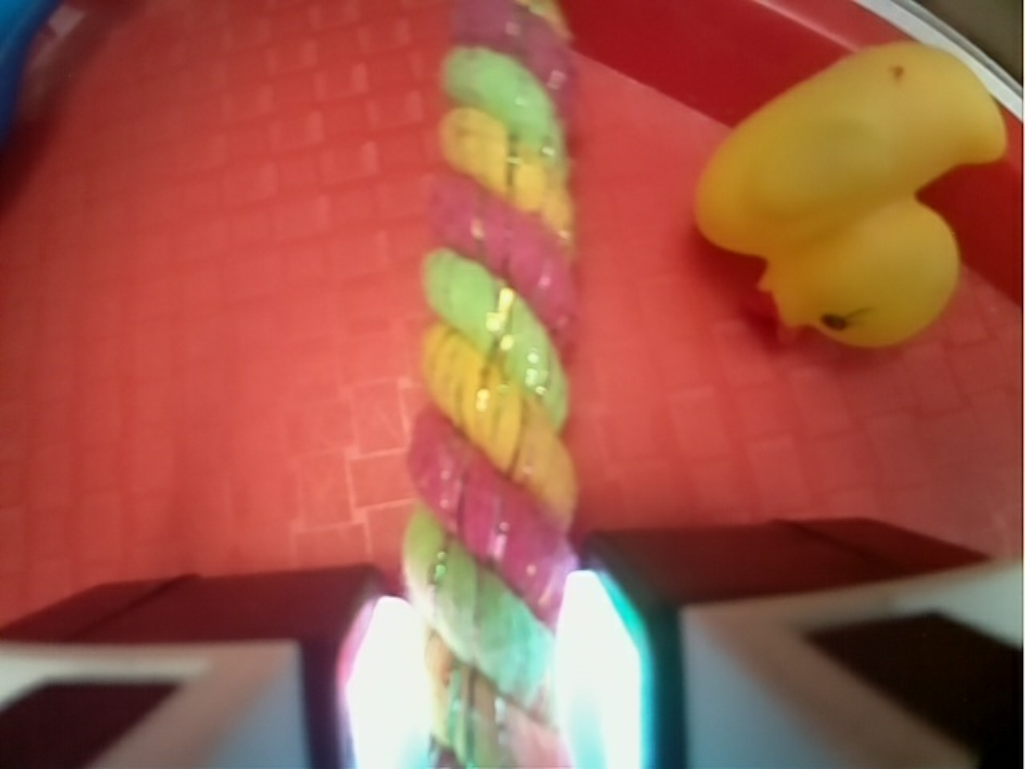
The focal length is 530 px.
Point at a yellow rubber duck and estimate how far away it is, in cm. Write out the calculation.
Location: (849, 193)
Opposite edges: (761, 289), (985, 90)
Size in the image = √((985 - 761)² + (289 - 90)²) = 300 px
Physical size ≈ 3.2 cm
Depth = focal length · physical size / size in the image = 530 · 3.2 / 300 = 5.7 cm
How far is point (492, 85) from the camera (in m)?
0.067
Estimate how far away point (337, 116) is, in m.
0.081
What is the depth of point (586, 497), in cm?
6.9
